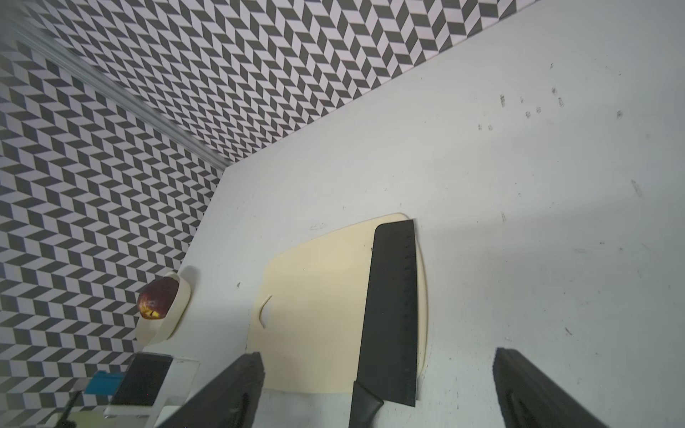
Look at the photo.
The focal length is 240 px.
[request] The pale cream board located at (315, 284) — how far ahead of the fingertips along the approach axis?
[reply] ~195 mm
[request] To center the gripper on the pale cream board located at (315, 284), go left or right?
[reply] left
